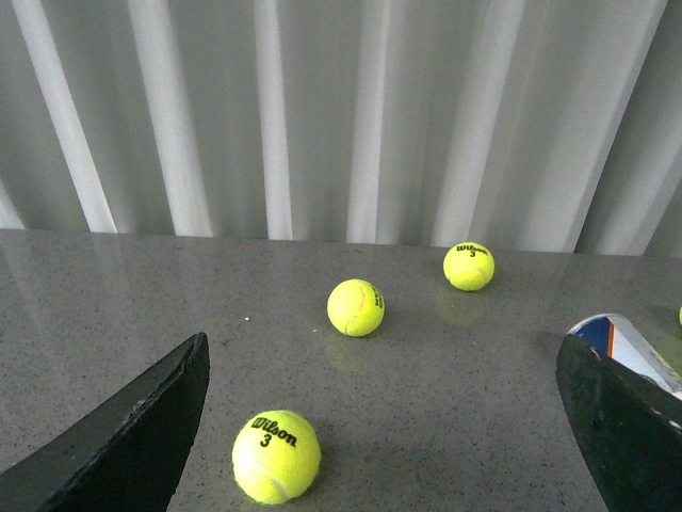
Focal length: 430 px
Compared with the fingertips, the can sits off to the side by 25.4cm right.
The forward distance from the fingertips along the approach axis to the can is 23.9cm.
